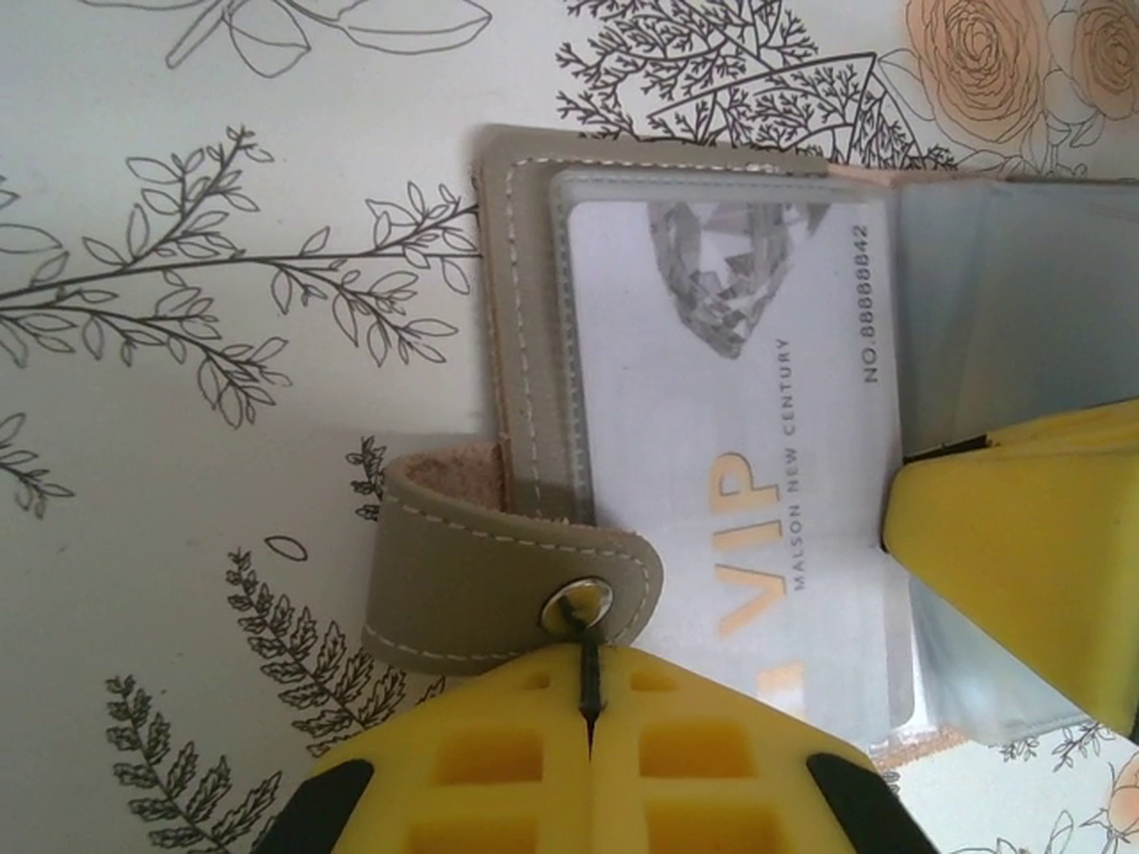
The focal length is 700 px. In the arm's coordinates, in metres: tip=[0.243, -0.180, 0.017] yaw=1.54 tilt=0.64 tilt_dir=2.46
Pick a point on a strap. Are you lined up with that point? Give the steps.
Strap: pixel (474, 579)
Where the gripper would land, going straight down: (573, 671)
Error right in the picture ≈ -0.017 m
Error up in the picture ≈ 0.015 m
Picture right, in the arm's axes = (cos(yaw), sin(yaw)) = (cos(1.54), sin(1.54)) = (0.031, 1.000)
Picture up, in the arm's axes = (-sin(yaw), cos(yaw)) = (-1.000, 0.031)
Move = error right * picture right + error up * picture up = -0.017 * (0.031, 1.000) + 0.015 * (-1.000, 0.031) = (-0.016, -0.017) m
Goal = tip + move = (0.243, -0.180) + (-0.016, -0.017) = (0.227, -0.197) m
Length of the move = sqrt((-0.016)^2 + (-0.017)^2) = 0.023 m
Lined up (within 0.02 m)? 0.023 >= 0.02, so no
